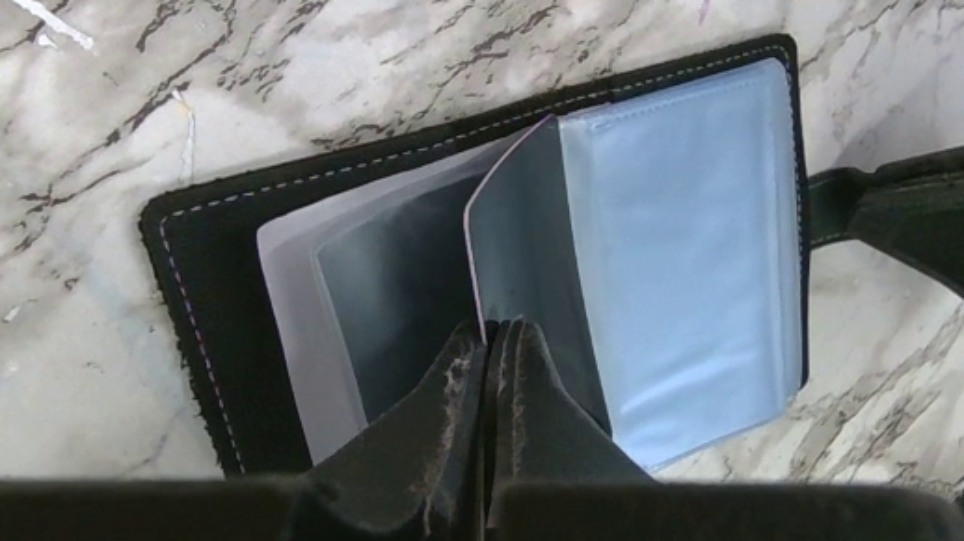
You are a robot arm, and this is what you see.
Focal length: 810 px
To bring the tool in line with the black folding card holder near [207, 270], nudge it left.
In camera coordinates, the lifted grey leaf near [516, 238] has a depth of 17.3 cm.
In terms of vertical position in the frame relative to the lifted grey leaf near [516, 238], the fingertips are further down.
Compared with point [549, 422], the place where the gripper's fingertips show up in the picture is higher.
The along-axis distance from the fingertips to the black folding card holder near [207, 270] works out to 0.7 cm.
